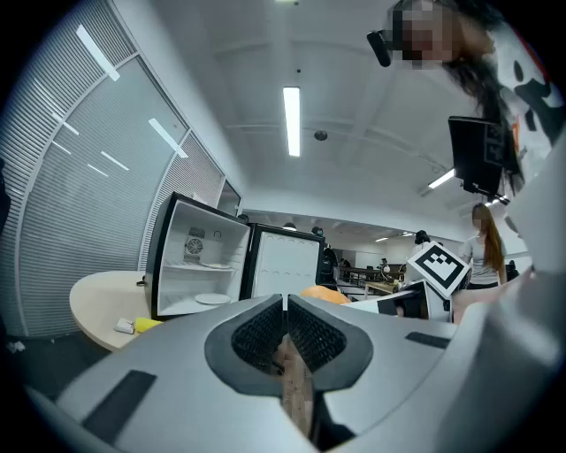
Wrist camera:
Prompt: Need depth of pixel (343,177) from the camera. A rough figure will do. Don't use digits.
Response: Three hundred eleven centimetres.

Prompt: Estimate the distance that separates pixel (292,278) and pixel (343,177). A rough figure will do. Don't use digits.
Response: Three hundred twenty-three centimetres.

Prompt: Who is nearer to the camera, pixel (180,187) or pixel (347,216)?
Response: Pixel (180,187).

Prompt: Please report the distance between the lens and pixel (376,280). A rough figure will do. Don't use digits.
Response: Two hundred fifty-two centimetres.

Prompt: So which is further, pixel (292,278) or pixel (276,196)?
Response: Pixel (276,196).

Prompt: Now find how far pixel (180,187) is from pixel (347,216). A rough figure will do. Don't use digits.
Response: Three hundred twenty centimetres.

Prompt: Range to pixel (384,171)? A rough figure will do. Don't use digits.
Response: Two hundred ninety-one centimetres.

